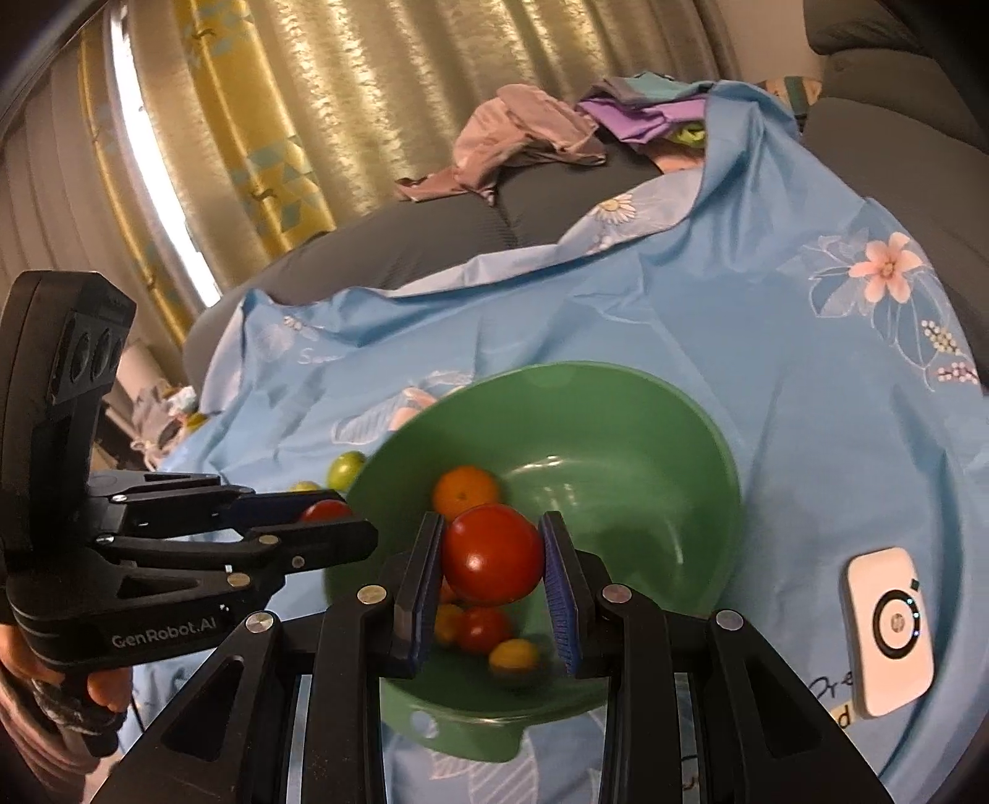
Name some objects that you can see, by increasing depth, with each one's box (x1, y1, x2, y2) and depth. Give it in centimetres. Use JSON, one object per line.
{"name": "yellow fruit", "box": [489, 638, 540, 671], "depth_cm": 16.3}
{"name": "yellow fruit", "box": [434, 604, 464, 647], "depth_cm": 18.9}
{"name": "green plastic bowl", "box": [327, 362, 741, 762], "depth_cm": 22.1}
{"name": "orange fruit", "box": [431, 466, 501, 521], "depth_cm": 24.0}
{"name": "purple cloth", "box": [578, 96, 706, 145], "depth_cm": 41.4}
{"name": "pink cloth", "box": [638, 137, 705, 174], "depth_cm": 46.0}
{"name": "pink cloth", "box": [396, 84, 606, 203], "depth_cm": 46.1}

